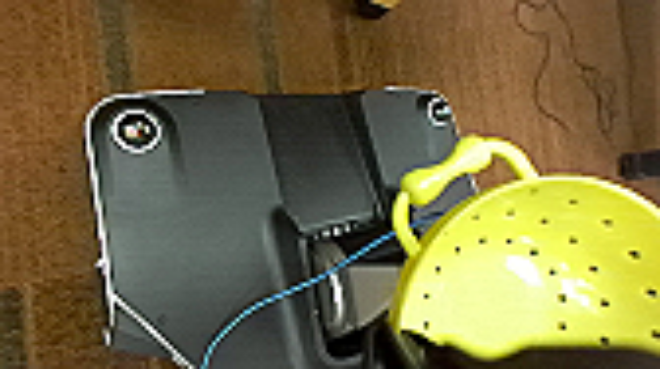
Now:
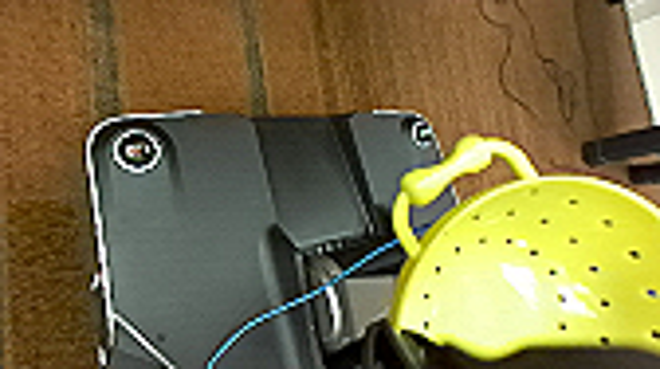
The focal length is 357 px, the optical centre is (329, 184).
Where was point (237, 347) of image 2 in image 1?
[237, 331]
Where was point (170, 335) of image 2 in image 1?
[171, 319]
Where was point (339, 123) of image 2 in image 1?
[351, 103]
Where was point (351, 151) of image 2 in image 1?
[363, 132]
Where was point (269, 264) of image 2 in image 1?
[272, 249]
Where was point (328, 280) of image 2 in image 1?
[331, 266]
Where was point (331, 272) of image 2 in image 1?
[335, 258]
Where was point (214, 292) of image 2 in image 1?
[215, 276]
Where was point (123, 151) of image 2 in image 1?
[122, 131]
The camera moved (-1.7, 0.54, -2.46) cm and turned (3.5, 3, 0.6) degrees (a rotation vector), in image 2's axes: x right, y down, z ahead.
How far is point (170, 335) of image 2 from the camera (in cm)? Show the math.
Match in image 1: (171, 319)
Lens distortion: small
With the camera's turn undone = (171, 319) rotated by (-3.5, -3, -0.6) degrees = (145, 350)
Disparity in x = 145 - 170 = -25 px
Pixels from centre = 145 - 329 = -184 px
Depth = (focal length * move right - pixels from centre * move ahead) / disparity = (357 * (-1.7) - (-184) * (-2.46)) / (-25) = (-606.9 - 452.64) / (-25) = -1059.54 / (-25) = 42.4 cm
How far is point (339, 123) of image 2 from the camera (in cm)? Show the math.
Match in image 1: (351, 103)
Lens distortion: small
With the camera's turn undone = (351, 103) rotated by (-3.5, -3, -0.6) degrees = (331, 126)
Disparity in x = 331 - 339 = -8 px, too small to triangulate
Estimated depth ≈ 68.4 cm
